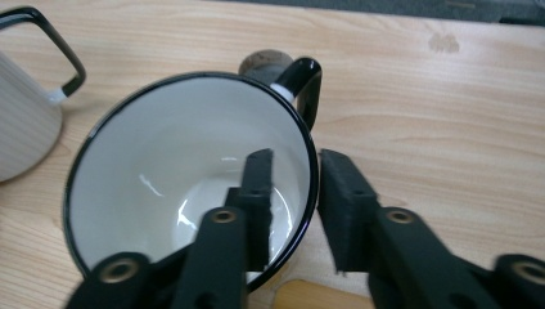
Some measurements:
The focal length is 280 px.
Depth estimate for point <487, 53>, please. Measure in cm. approximately 23.3 cm
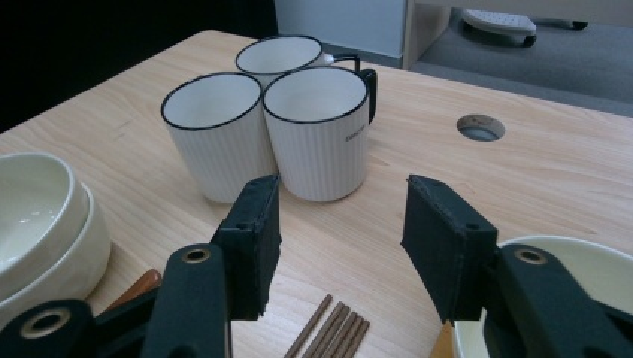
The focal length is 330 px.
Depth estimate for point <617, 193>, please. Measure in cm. approximately 28.0 cm
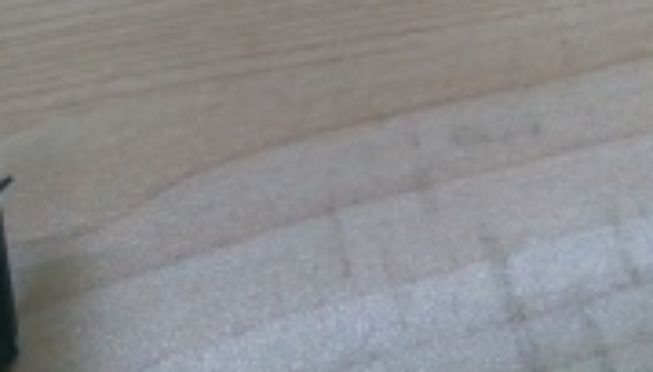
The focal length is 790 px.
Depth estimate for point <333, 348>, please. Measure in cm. approximately 10.1 cm
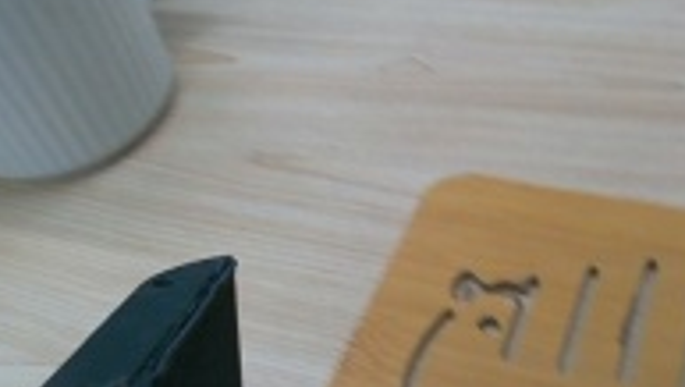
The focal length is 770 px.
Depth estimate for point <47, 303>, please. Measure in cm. approximately 25.2 cm
